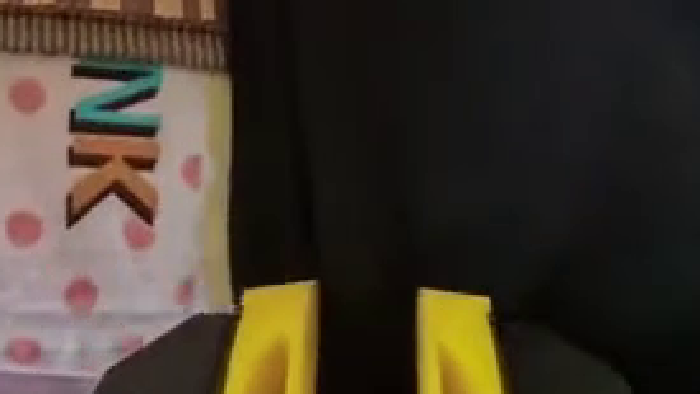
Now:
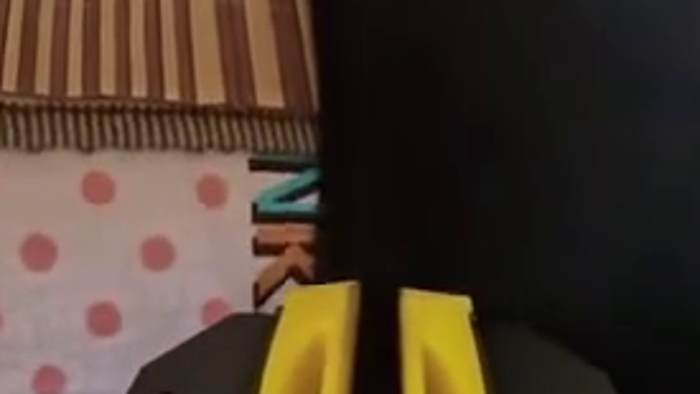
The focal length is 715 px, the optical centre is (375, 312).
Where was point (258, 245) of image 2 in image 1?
[78, 155]
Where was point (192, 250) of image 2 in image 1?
[4, 156]
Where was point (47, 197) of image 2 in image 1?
out of view
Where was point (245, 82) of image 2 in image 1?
out of view
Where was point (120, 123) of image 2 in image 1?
out of view
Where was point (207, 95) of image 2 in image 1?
out of view
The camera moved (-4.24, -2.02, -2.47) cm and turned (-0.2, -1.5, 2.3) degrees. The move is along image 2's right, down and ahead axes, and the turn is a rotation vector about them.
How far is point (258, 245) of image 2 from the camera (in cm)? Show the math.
Same point in image 1: (78, 155)
Lens distortion: too large to triangulate
Depth by eye ≈ 20.7 cm
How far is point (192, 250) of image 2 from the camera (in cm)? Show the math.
Same point in image 1: (4, 156)
Lens distortion: too large to triangulate
Depth by eye ≈ 19.8 cm
